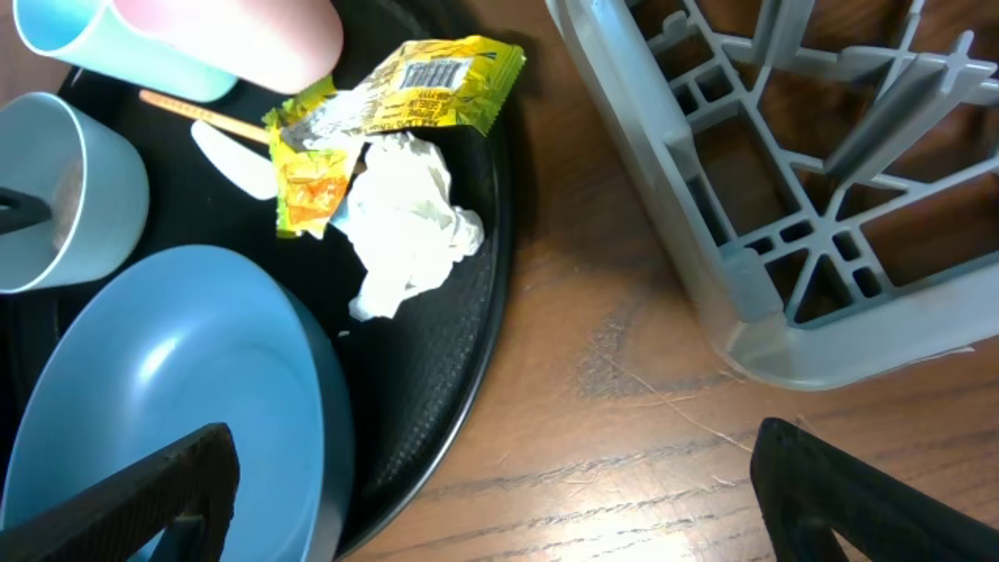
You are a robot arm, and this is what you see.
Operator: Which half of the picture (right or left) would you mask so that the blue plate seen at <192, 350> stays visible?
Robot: Right
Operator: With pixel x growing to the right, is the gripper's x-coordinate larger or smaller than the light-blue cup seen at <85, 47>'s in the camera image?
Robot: Larger
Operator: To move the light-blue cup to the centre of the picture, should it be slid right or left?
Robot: Right
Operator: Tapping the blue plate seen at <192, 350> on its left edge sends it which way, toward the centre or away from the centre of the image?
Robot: Toward the centre
